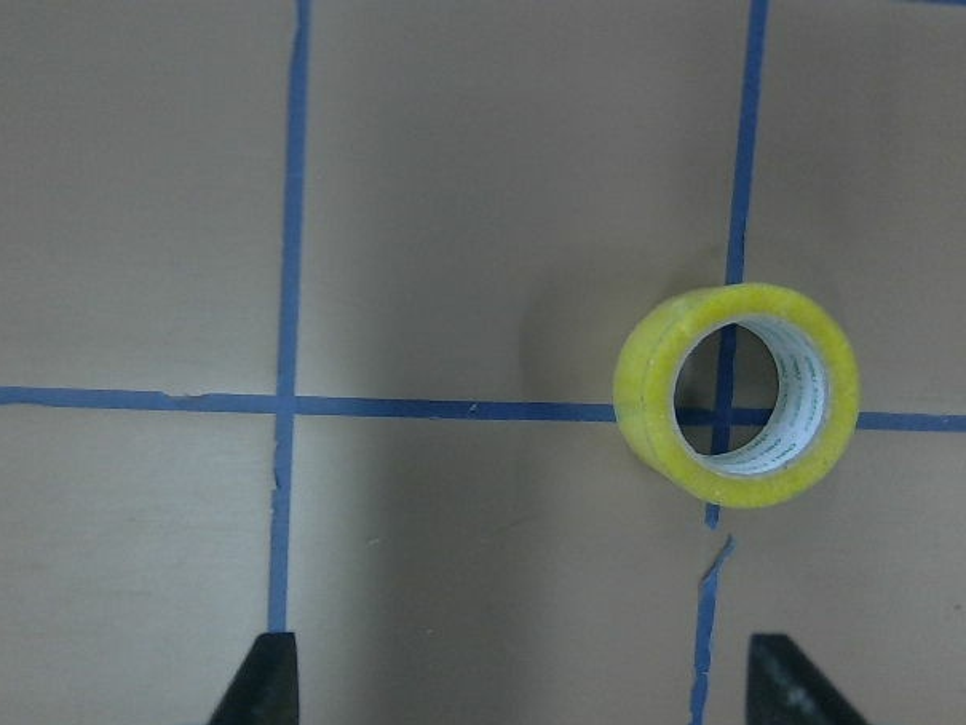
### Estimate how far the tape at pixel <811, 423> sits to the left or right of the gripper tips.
16cm to the right

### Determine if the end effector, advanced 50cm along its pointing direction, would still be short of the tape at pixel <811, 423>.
no

